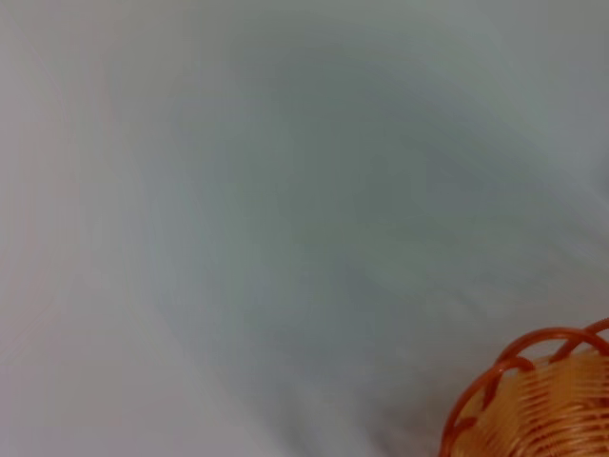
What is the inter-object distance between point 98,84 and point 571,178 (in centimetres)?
21.7

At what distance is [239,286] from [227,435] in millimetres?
57

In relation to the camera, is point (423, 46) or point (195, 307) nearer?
point (195, 307)

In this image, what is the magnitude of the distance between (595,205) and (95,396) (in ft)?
0.716

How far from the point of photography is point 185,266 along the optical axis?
24.1cm

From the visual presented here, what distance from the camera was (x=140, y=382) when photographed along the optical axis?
22.5 centimetres

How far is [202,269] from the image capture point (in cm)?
24.0

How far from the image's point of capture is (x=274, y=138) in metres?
0.262

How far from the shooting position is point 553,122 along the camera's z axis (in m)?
0.264

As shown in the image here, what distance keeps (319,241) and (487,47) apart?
0.419ft

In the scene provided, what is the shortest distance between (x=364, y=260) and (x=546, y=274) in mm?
74

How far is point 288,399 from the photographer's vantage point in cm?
22.2

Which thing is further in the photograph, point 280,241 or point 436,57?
point 436,57

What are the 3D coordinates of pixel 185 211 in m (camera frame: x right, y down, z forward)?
(-0.049, -0.008, 0.250)

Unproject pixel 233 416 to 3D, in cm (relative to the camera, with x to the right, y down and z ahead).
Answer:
(-2.4, 7.0, 22.0)

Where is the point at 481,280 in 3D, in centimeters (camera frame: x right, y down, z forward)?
(7.5, 2.0, 23.8)

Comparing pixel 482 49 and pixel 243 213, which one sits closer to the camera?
pixel 243 213

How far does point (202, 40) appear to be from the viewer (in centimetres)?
28.1

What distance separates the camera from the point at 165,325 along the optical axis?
0.232 metres

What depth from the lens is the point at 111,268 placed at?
0.790 ft

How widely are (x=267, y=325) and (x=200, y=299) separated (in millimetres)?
30
